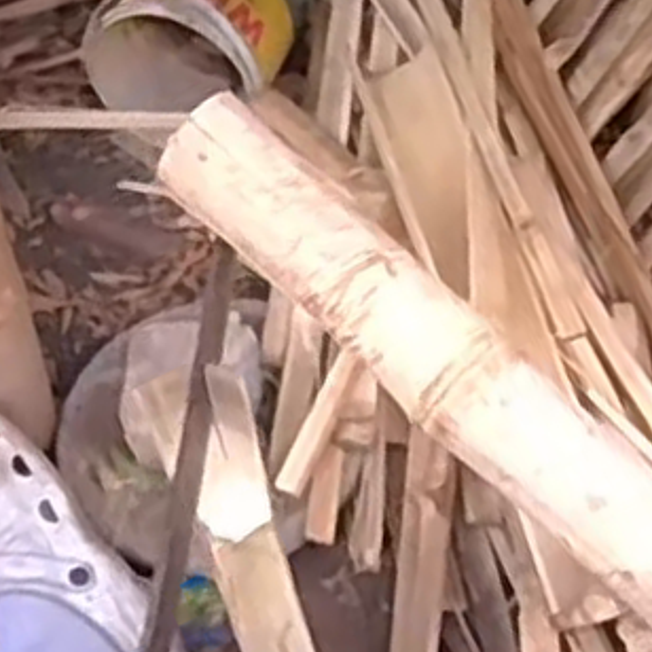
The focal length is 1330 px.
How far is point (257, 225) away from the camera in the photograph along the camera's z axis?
0.57m

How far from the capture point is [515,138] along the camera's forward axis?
1.09 meters

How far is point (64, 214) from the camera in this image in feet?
4.29

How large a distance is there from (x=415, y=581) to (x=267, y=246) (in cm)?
51.0

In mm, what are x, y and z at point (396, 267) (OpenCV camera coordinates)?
(29, -25, 555)

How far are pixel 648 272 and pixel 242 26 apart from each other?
453 millimetres

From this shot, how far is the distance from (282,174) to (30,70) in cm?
91.9

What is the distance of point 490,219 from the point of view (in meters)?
1.02

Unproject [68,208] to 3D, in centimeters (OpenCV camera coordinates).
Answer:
(-25.5, -11.7, 131.2)

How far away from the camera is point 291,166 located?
1.865ft

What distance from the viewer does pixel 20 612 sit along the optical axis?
3.071 ft

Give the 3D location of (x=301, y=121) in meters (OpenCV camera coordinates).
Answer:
(-0.022, -0.183, 1.186)

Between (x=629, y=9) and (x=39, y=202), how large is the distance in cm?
59.7

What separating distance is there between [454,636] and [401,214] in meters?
0.32

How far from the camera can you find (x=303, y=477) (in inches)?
39.90

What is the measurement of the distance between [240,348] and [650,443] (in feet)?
1.06

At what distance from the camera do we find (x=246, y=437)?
0.60m

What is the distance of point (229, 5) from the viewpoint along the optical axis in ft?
4.09
